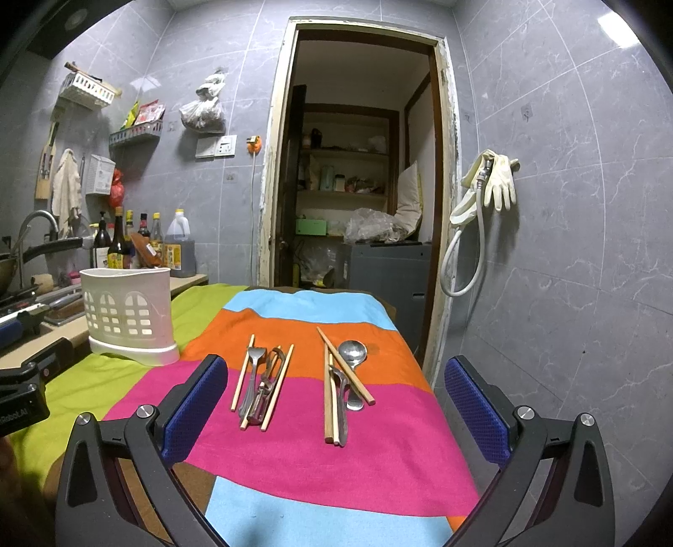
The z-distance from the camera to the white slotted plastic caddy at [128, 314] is 26.6 cm.
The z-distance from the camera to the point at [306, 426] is 21.5 cm.
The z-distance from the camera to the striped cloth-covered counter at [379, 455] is 18.0 cm.
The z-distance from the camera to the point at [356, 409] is 24.3 cm.
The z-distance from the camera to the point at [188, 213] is 87.6 cm.
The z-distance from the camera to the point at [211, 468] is 14.7 cm.
